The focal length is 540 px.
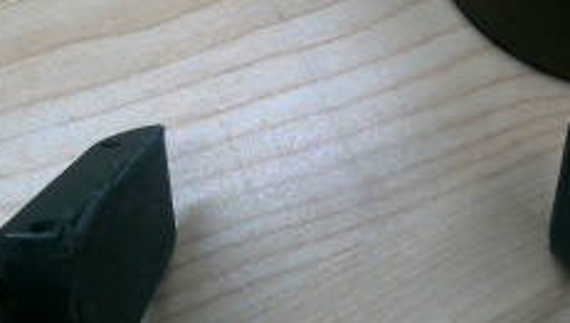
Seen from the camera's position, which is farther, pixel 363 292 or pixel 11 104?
pixel 11 104

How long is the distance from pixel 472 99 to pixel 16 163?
0.315 ft

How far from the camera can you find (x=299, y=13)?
0.126 m

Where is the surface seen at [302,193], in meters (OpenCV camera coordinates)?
(0.004, 0.006, 0.106)

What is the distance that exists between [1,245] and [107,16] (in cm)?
7.9

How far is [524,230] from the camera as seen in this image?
0.100 metres

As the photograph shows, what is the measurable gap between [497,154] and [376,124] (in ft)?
0.084

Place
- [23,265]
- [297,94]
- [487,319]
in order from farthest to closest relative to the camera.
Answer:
1. [297,94]
2. [487,319]
3. [23,265]

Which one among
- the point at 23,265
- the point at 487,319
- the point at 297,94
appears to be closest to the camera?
the point at 23,265

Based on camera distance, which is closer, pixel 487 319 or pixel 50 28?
pixel 487 319

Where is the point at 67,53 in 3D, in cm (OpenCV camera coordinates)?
(-4.8, -2.4, 12.5)

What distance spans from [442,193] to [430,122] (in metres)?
0.016

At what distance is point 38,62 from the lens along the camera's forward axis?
12.4 cm

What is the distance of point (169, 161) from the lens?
0.111 meters

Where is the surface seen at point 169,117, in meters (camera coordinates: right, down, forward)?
(-0.024, -0.009, 0.116)

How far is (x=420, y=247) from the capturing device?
3.93 inches

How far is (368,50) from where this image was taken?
0.396ft

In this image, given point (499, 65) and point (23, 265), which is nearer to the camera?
point (23, 265)

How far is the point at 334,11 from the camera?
12.6 centimetres

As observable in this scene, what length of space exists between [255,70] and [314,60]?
1.3cm

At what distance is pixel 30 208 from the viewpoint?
69mm

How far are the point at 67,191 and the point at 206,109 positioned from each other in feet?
0.155

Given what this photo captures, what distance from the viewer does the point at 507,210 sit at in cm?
10.2
